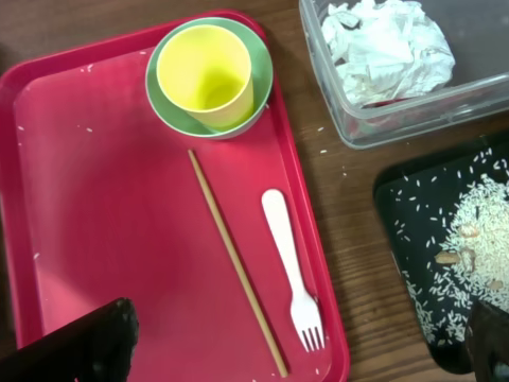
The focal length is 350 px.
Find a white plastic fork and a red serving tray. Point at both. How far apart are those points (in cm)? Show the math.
White plastic fork: at (305, 314), depth ~ 32.2 cm
Red serving tray: at (111, 235), depth ~ 34.6 cm
Offset across the image ~ 20.8 cm
Depth offset = 34.6 - 32.2 = 2.4 cm
Straight-line distance = sqrt(offset across the image**2 + depth offset**2) = sqrt(20.8**2 + 2.4**2) = 20.9 cm
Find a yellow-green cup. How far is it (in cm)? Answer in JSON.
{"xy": [204, 69], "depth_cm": 31.7}
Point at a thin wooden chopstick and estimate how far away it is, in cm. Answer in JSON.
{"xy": [277, 356], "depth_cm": 32.0}
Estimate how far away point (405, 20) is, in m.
0.323
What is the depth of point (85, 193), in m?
0.354
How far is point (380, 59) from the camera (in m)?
0.320
